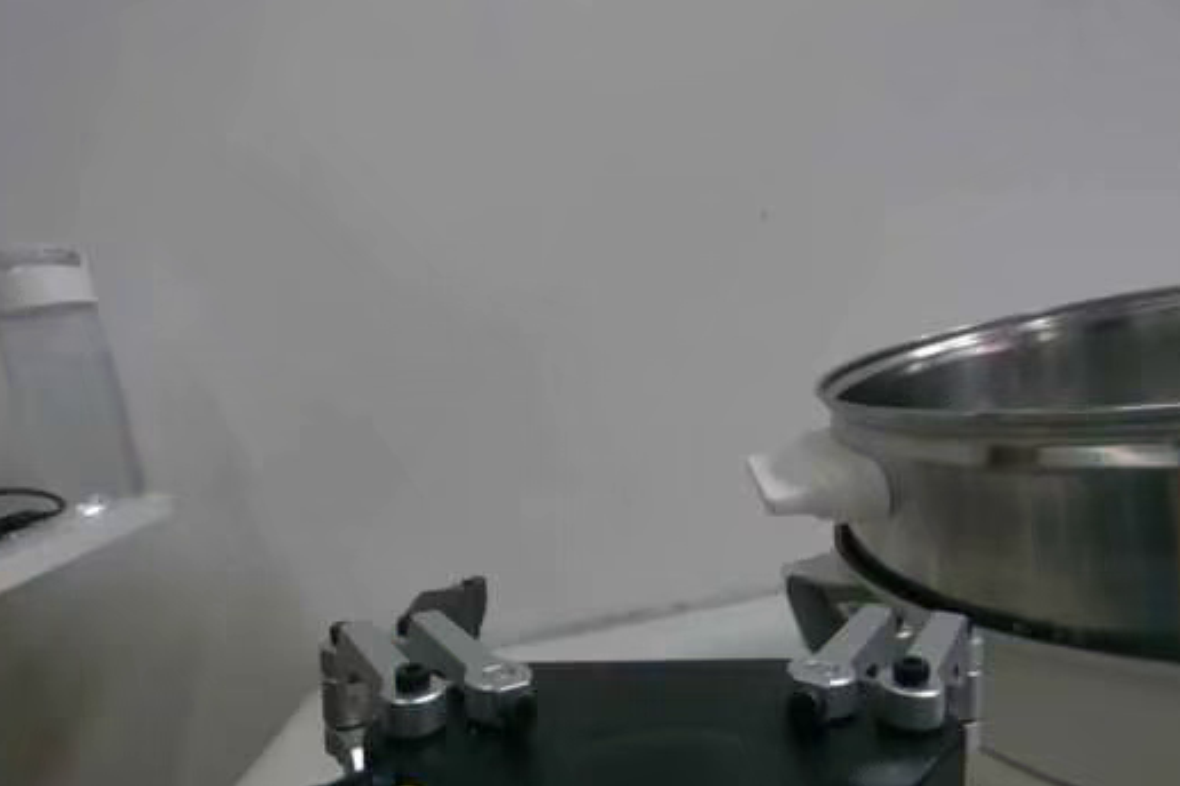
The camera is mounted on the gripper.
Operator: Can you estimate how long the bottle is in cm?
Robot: approx. 19.3 cm
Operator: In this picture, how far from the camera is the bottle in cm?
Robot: approx. 55.0 cm
